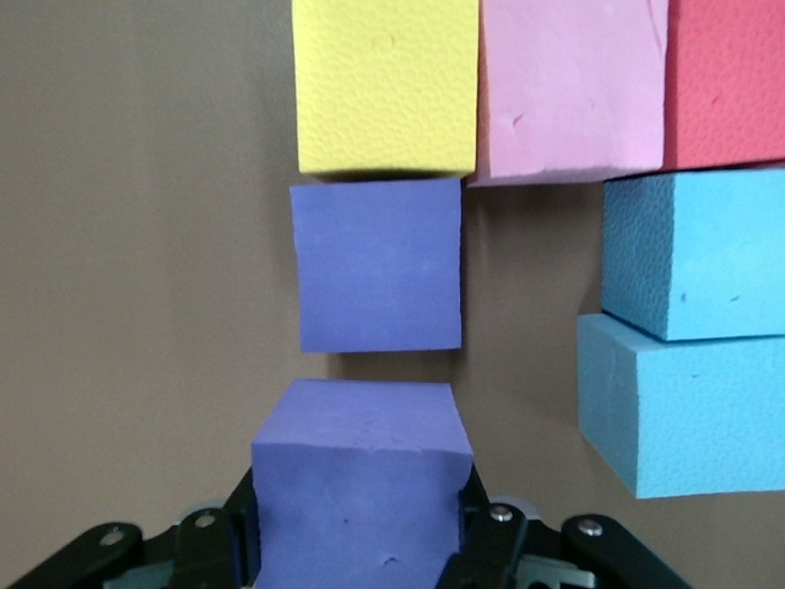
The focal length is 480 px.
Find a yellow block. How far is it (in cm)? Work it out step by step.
Position in the image: (385, 66)
Edge pixels: (297, 87), (476, 87)
Size in the image = 476 - 297 = 179 px
True size ~ 5.9 cm
Distance from the camera = focal length * true size / size in the image = 480 * 5.9 / 179 = 15.8 cm
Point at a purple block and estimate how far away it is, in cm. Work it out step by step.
Position in the image: (363, 463)
Edge pixels: (254, 484), (464, 484)
Size in the image = 464 - 254 = 210 px
True size ~ 5.7 cm
Distance from the camera = focal length * true size / size in the image = 480 * 5.7 / 210 = 13.0 cm
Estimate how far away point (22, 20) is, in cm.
21.3
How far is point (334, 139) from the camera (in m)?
0.159
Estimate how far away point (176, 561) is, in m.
0.094
